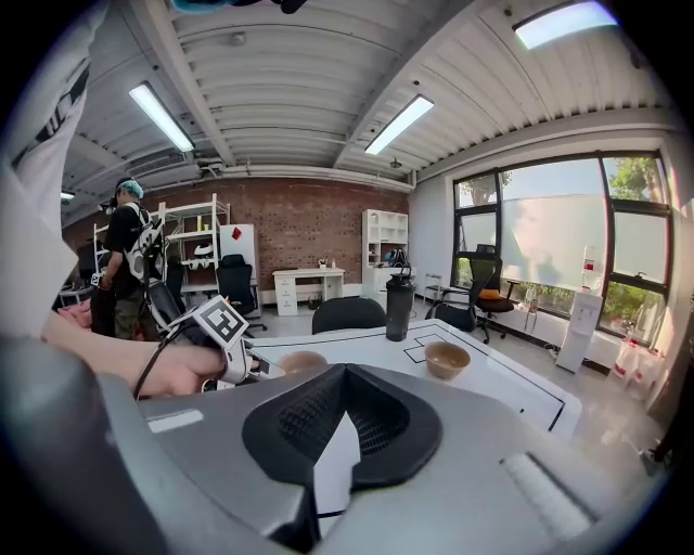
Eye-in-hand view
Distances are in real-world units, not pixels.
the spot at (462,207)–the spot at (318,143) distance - 2.86 meters
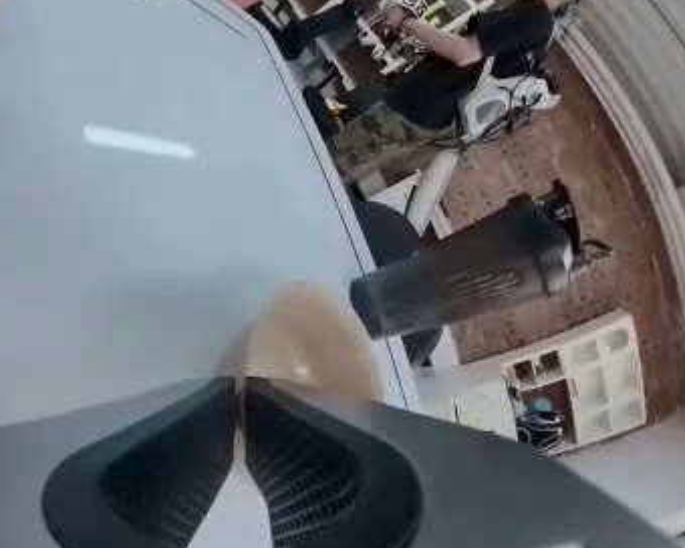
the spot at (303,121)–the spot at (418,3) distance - 0.93 meters
